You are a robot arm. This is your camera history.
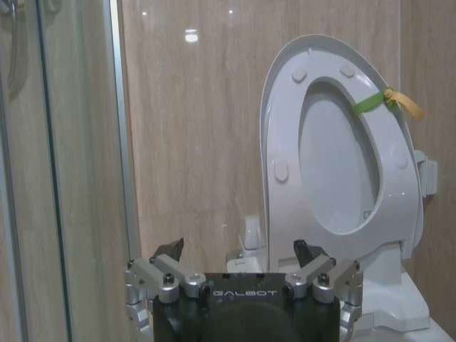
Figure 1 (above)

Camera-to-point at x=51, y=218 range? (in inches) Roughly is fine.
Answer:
17
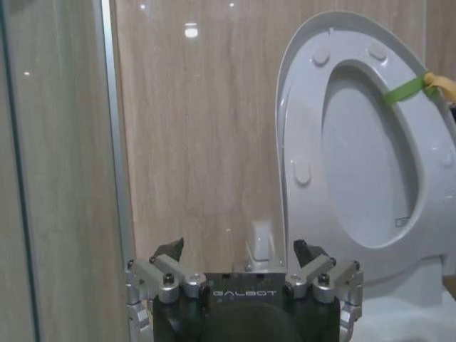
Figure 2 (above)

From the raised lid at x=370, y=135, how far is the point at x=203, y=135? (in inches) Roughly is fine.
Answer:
19
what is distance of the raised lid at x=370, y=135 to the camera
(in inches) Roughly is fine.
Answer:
22
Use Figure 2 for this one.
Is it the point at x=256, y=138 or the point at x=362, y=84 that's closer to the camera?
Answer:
point at x=362, y=84
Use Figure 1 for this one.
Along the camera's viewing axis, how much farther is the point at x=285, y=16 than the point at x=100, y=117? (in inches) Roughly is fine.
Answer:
8
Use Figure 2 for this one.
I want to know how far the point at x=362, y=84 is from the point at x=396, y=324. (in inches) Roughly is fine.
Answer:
16
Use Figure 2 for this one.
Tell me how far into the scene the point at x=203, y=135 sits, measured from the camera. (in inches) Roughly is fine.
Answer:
31
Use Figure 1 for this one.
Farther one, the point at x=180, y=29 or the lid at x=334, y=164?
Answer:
point at x=180, y=29
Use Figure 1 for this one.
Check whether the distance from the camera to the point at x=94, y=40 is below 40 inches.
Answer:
Yep
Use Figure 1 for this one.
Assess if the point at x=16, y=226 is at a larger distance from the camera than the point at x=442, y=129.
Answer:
Nope
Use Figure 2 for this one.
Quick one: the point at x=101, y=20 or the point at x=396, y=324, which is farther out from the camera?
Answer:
point at x=101, y=20
